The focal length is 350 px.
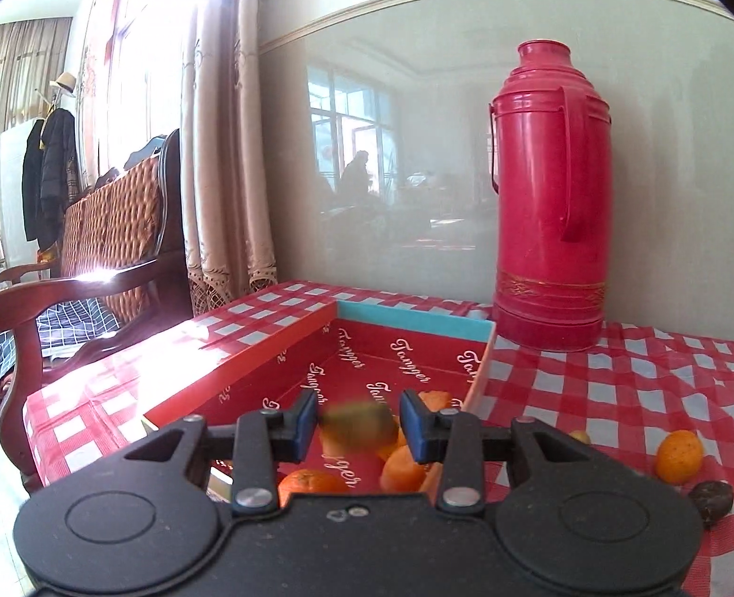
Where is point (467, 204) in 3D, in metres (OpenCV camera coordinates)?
(0.152, -0.144, 0.508)

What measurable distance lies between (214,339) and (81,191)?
1.818 metres

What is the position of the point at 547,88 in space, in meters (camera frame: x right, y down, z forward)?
(0.182, -0.213, 0.273)

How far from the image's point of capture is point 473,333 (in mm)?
303

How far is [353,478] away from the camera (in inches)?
7.88

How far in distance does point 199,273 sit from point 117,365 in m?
0.345

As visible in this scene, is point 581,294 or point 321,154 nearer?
point 581,294

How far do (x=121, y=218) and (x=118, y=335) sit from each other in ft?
1.353

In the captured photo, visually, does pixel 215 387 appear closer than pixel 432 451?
No

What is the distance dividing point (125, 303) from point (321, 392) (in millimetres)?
796

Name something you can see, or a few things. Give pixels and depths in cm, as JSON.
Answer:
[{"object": "red box", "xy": [273, 356], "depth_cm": 28.1}, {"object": "red thermos", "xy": [551, 195], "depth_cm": 31.1}]

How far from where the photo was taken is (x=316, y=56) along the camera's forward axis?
1.868 ft

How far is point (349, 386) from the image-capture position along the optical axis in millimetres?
306

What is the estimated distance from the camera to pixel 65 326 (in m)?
0.758

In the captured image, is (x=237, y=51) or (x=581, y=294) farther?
(x=237, y=51)

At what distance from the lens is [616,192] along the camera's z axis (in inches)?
15.00

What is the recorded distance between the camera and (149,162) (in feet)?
2.459

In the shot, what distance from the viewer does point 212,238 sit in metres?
0.634
